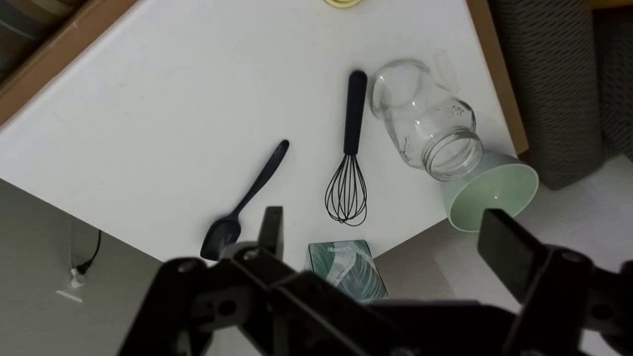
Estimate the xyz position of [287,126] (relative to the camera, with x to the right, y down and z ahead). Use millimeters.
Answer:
(-40, -74, 511)

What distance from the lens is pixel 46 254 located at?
2.963 feet

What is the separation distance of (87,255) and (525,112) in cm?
110.7

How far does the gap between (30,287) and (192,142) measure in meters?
0.672

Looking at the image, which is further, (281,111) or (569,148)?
(569,148)

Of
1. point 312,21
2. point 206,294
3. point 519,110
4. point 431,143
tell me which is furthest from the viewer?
point 519,110

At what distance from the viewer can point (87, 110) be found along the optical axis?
17.34 inches

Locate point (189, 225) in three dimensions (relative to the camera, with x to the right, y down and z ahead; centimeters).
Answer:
(-20.8, 7.5, 59.6)

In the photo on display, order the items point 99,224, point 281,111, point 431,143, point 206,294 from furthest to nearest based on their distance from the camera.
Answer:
point 99,224 → point 281,111 → point 431,143 → point 206,294

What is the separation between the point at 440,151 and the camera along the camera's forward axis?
0.378m

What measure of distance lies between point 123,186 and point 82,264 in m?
0.588

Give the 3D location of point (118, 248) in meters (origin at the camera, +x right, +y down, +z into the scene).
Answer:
(-0.579, 0.205, 1.067)

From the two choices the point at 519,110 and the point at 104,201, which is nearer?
the point at 104,201

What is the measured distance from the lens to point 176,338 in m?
0.081

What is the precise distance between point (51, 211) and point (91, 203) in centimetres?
58.3

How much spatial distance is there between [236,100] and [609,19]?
0.662 m

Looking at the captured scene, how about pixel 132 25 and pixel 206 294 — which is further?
pixel 132 25

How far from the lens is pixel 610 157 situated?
787 mm

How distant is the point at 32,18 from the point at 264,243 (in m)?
0.434

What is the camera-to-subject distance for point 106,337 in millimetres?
918

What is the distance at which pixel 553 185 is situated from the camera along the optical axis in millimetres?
805

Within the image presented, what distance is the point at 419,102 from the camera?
431mm

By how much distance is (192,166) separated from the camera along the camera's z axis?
52.4 cm
